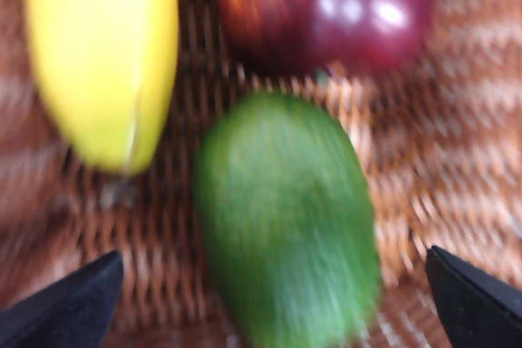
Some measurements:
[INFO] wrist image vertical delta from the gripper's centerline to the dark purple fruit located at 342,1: Up 3 inches.
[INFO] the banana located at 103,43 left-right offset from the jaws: Left 2 inches.
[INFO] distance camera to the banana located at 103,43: 4 inches.
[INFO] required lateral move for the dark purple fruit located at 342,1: Right.
